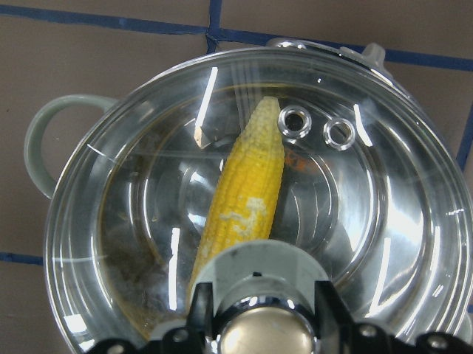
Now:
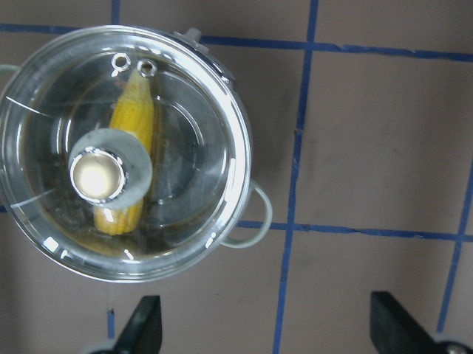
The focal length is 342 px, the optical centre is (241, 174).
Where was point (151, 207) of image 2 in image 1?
hidden
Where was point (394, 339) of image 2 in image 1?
on the gripper
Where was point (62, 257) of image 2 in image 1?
out of view
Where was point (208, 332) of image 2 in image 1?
out of view
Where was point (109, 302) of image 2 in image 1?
out of view
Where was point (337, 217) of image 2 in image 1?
out of view
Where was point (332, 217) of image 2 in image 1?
out of view
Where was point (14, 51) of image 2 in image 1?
[65, 52]
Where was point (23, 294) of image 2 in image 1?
out of view
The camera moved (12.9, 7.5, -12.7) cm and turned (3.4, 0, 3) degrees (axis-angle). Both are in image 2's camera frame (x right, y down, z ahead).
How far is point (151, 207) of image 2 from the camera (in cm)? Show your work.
Match in image 1: hidden, so can't triangulate
Depth: about 41.2 cm
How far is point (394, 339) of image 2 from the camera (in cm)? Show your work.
Match in image 1: it moves with the camera, so can't triangulate
Depth: about 12.3 cm
